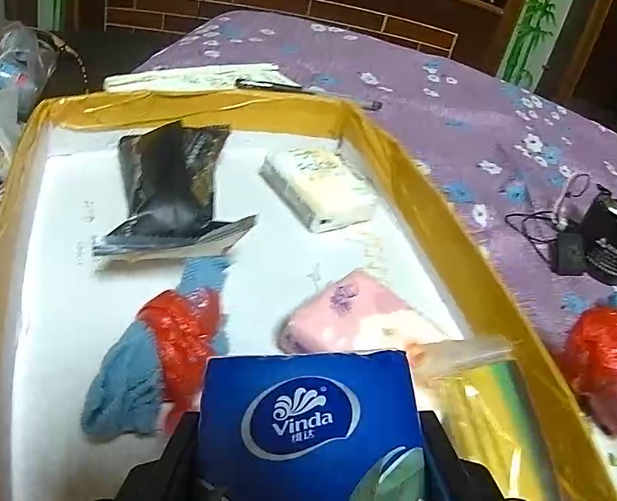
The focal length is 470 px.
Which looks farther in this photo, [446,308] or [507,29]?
[507,29]

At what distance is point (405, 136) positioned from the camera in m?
0.42

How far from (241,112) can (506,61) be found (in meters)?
1.29

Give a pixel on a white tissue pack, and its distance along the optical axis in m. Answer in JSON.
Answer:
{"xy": [320, 186], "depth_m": 0.277}

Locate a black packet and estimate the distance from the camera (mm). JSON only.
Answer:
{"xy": [172, 184], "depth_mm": 211}

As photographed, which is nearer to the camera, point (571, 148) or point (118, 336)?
point (118, 336)

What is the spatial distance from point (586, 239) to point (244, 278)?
27.3 centimetres

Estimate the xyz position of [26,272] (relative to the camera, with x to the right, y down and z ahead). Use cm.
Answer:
(-14.1, 0.7, 20.2)

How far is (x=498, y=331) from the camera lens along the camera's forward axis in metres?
0.21

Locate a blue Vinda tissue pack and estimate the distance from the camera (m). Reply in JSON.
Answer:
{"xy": [308, 487], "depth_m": 0.086}

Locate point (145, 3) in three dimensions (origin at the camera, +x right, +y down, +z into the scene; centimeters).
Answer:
(-44.4, -69.4, 110.3)

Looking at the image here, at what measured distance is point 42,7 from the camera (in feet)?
4.03

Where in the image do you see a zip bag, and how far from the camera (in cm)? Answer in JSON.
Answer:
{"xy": [482, 402], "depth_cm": 16.5}

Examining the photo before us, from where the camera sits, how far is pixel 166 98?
0.29m

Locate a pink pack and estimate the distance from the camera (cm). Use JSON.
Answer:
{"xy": [369, 320], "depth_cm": 19.9}

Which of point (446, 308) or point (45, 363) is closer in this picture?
point (45, 363)

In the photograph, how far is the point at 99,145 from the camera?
0.28 meters

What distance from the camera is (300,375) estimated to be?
0.10 meters

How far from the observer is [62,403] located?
6.32 inches

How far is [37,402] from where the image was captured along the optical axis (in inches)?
6.18

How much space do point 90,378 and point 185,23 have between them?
3.923ft
